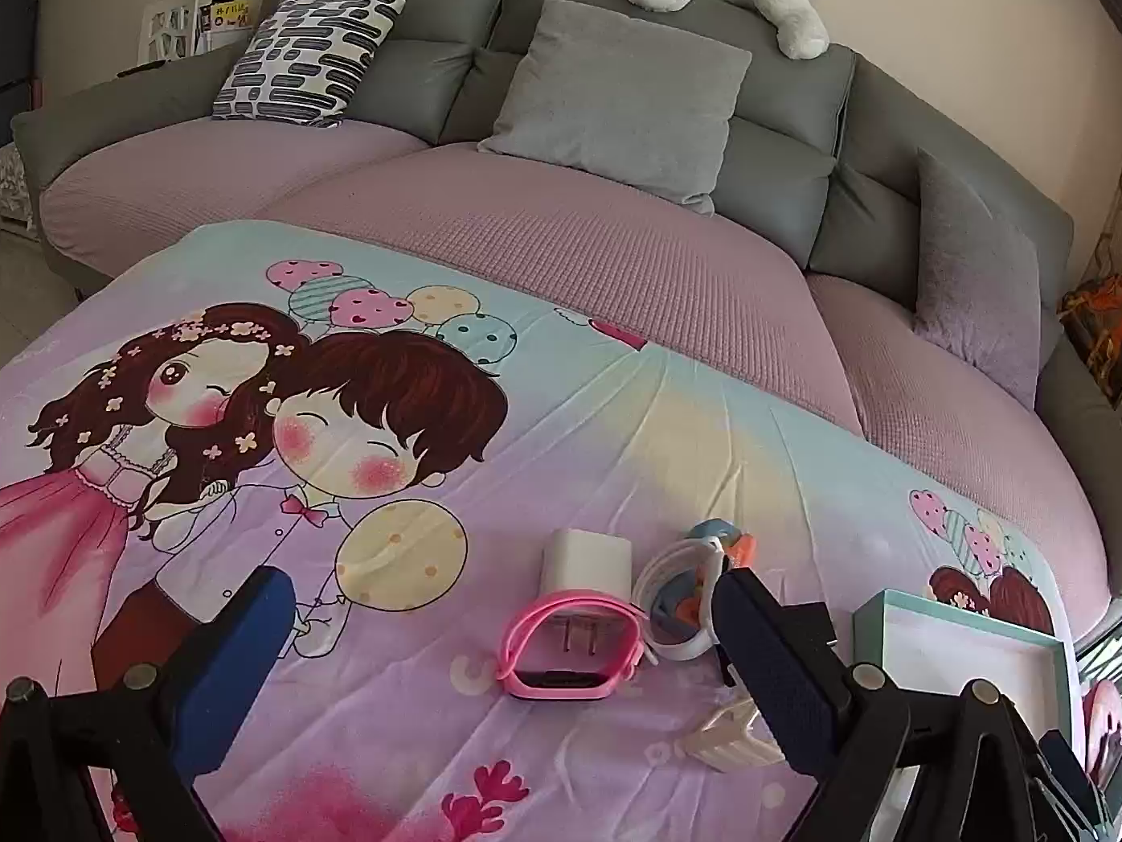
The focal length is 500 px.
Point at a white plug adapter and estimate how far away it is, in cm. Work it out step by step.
Pixel: (585, 561)
Endpoints: (543, 561), (632, 567)
Apparent span = √((632 - 543)² + (567 - 561)²) = 89 px
Physical span ≈ 4.3 cm
Distance = focal length · physical span / apparent span = 500 · 4.3 / 89 = 24.2 cm
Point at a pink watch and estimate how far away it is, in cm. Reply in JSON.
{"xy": [567, 650], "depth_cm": 20.7}
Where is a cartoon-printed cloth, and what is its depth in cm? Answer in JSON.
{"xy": [423, 722], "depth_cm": 18.0}
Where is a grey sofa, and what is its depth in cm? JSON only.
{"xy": [784, 192], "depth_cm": 74.4}
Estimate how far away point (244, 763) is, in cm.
14.8
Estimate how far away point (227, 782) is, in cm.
14.0
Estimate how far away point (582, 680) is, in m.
0.193
